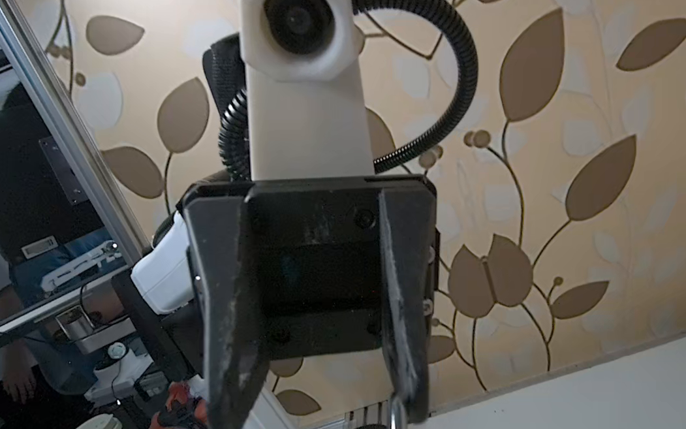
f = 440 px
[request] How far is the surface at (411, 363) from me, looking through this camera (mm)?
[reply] 112 millimetres
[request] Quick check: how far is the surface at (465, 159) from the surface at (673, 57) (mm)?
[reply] 346 millimetres
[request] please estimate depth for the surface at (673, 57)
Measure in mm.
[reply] 640 millimetres
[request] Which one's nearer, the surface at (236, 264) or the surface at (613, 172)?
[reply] the surface at (236, 264)
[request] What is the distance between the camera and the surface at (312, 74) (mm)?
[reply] 162 millimetres
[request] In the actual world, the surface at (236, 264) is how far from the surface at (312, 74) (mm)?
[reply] 68 millimetres
